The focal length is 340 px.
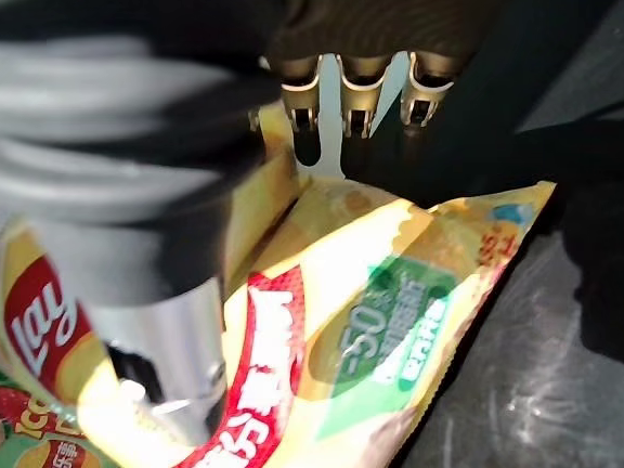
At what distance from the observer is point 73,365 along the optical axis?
119 mm

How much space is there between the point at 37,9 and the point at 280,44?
0.046 metres

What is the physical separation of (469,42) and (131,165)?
76 mm

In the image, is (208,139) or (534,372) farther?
(534,372)

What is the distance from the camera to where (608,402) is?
0.107 meters

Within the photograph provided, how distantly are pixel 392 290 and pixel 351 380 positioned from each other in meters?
0.034

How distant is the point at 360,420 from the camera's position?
0.372 ft

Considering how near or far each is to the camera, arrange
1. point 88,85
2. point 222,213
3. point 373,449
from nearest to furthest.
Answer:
point 88,85
point 222,213
point 373,449

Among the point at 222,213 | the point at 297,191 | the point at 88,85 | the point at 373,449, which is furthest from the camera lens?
the point at 297,191

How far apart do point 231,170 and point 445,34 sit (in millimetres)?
56

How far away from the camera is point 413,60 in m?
0.108

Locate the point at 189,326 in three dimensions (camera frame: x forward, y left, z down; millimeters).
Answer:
(67, 24, 18)

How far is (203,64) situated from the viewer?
0.047 m

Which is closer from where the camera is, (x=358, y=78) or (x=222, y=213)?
(x=222, y=213)

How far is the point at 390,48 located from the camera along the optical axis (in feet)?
0.258

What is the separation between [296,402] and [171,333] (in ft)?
0.217

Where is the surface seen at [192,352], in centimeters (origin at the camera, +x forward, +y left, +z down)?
(7.1, 2.5, 2.5)

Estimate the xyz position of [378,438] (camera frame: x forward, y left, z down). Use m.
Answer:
(0.113, -0.022, 0.068)

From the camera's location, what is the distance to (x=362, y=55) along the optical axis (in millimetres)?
81

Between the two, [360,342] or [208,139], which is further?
[360,342]

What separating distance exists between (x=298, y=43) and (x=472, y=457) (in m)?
0.144

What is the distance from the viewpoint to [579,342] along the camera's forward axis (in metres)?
0.121

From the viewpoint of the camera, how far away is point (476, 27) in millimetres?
75
